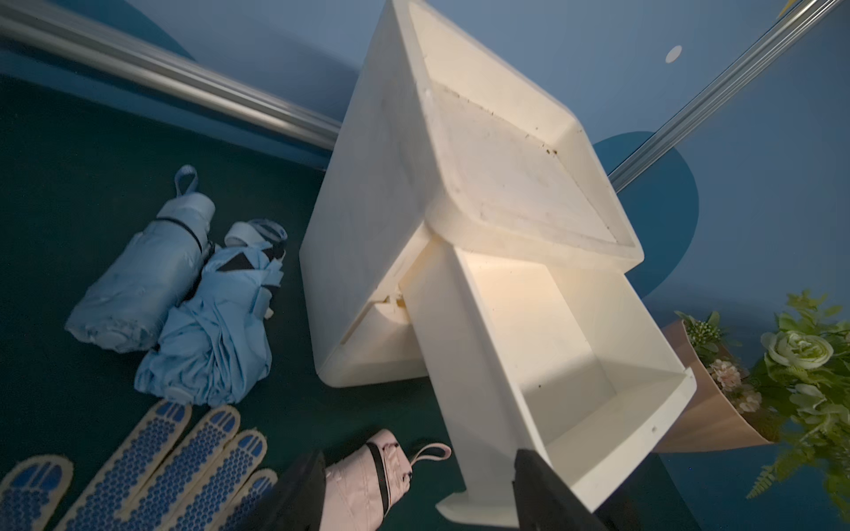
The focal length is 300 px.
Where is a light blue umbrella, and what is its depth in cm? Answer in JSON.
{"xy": [116, 319], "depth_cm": 21.5}
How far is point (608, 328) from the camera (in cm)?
32.5
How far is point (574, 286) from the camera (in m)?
0.349
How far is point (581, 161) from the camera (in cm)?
34.6
